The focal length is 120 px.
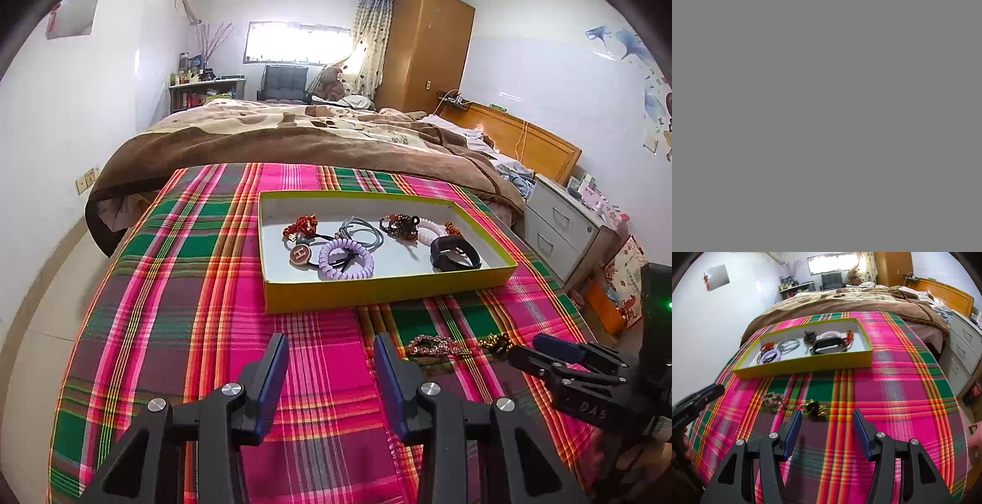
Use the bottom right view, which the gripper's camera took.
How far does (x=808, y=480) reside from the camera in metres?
0.09

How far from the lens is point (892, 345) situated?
214 mm

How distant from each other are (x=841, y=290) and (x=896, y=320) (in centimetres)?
121.4

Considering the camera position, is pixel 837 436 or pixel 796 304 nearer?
pixel 837 436

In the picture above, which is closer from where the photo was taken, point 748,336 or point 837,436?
point 837,436

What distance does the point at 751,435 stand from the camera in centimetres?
13.6

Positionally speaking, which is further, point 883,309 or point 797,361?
point 883,309

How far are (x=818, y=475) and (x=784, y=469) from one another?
0.133 ft

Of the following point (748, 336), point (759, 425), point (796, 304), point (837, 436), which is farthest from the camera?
point (796, 304)

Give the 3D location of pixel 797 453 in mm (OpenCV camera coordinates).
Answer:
(-32, 81, 116)

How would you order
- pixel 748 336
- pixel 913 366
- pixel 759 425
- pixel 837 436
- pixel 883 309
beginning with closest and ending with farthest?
pixel 837 436 < pixel 759 425 < pixel 913 366 < pixel 883 309 < pixel 748 336

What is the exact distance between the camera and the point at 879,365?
0.603 feet

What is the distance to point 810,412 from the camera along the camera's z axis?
14.5 centimetres

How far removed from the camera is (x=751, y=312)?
4.556 ft

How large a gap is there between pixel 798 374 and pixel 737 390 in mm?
149

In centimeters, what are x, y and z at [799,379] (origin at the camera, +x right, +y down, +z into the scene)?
(-4.4, -0.4, 19.4)

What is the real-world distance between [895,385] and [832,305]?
29.60 inches

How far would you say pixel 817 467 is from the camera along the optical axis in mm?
103

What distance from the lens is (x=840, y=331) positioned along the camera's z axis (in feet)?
0.91

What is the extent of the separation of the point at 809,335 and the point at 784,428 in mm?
213

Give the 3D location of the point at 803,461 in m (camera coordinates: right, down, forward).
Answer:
(-0.024, 0.087, 0.108)

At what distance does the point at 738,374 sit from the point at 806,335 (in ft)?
0.58

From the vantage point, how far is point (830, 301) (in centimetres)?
75.9
